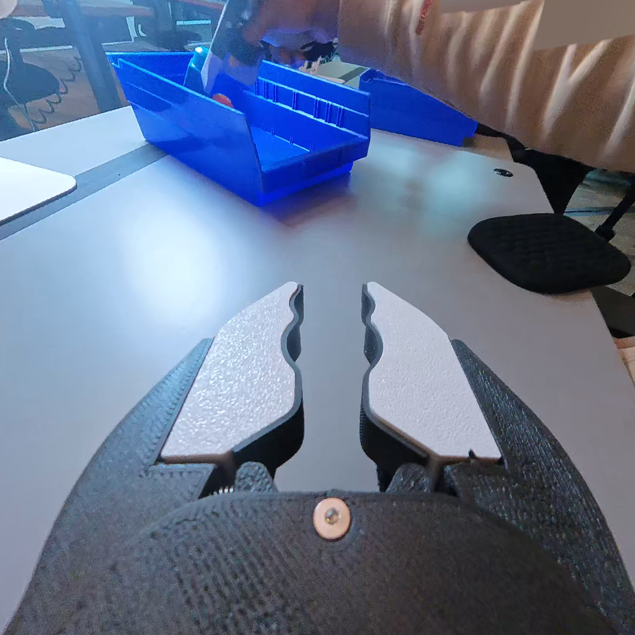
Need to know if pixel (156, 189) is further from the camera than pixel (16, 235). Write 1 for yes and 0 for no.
1
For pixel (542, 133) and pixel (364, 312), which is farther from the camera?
pixel (542, 133)
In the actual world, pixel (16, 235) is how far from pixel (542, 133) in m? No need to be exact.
0.54 m
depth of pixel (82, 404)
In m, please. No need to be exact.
0.20 m
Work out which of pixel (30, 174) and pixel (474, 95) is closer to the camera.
pixel (474, 95)
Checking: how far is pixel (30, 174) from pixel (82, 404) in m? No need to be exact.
0.34 m
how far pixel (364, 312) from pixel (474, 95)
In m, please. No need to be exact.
0.34 m
